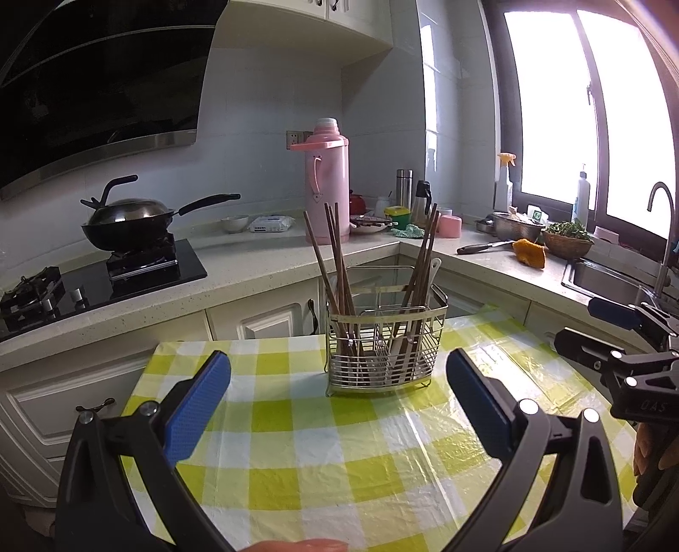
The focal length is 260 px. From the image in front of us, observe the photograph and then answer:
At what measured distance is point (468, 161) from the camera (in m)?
1.046

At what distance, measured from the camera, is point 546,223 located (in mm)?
804

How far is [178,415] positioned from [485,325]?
1.972 feet

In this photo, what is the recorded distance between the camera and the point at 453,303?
0.713 metres

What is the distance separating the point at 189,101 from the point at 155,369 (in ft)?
2.657

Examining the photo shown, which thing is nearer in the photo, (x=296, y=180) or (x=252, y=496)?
(x=252, y=496)

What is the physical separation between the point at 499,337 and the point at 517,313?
0.142 metres

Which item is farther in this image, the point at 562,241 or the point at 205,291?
the point at 562,241

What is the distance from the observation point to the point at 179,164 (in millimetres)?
811

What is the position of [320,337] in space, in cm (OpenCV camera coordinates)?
(-3.4, 11.3, 50.2)

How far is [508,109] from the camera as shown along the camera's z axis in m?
0.879

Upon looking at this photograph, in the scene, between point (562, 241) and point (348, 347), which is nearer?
point (348, 347)

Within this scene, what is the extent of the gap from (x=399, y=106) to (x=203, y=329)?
1057mm

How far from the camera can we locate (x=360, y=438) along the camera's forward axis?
28.6 centimetres

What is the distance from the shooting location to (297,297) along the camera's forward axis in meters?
0.650

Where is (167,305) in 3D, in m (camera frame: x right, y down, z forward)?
(-0.327, 0.049, 0.424)

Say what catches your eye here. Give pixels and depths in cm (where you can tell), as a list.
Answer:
- wire utensil caddy (384, 344)
- wok (127, 221): 46.9 cm
- white utensil (433, 270): 36.7 cm
- yellow-checked tablecloth (323, 459): 25.8 cm
- pink thermos (327, 182): 68.4 cm
- knife (484, 246): 68.8 cm

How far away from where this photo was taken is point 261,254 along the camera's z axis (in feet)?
2.229
